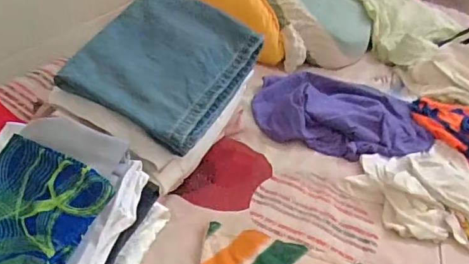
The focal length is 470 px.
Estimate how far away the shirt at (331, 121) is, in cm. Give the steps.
Opposite edges: (252, 98), (433, 143)
True span ≈ 41.2 cm
Apparent span = √((433 - 252)² + (143 - 98)²) = 187 px
Distance = focal length · true span / apparent span = 470 · 41.2 / 187 = 103.6 cm
